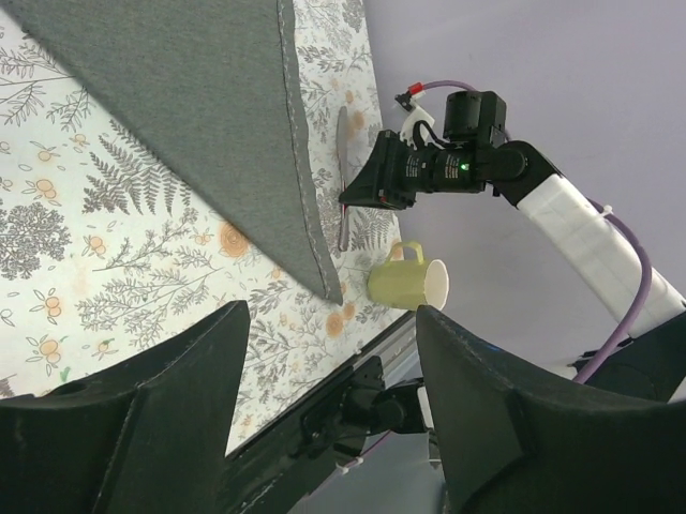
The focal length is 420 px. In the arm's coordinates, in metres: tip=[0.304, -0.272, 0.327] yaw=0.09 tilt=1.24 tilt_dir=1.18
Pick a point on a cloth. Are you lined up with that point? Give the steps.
Cloth: at (196, 75)
Going straight down, the gripper lands at: (27, 307)
Error right in the image ≈ 0.130 m
Error up in the image ≈ 0.248 m
Image right, in the arm's axes = (cos(yaw), sin(yaw)) = (cos(0.09), sin(0.09)) = (0.996, 0.090)
Image up, in the arm's axes = (-sin(yaw), cos(yaw)) = (-0.090, 0.996)
Move = error right × image right + error up × image up = 0.130 × (0.996, 0.090) + 0.248 × (-0.090, 0.996) = (0.107, 0.259) m
Target = tip + move = (0.304, -0.272) + (0.107, 0.259) = (0.411, -0.013) m
Length of the move = √(0.107² + 0.259²) = 0.280 m
Lined up (within 0.02 m)? 0.280 ≥ 0.02, so no
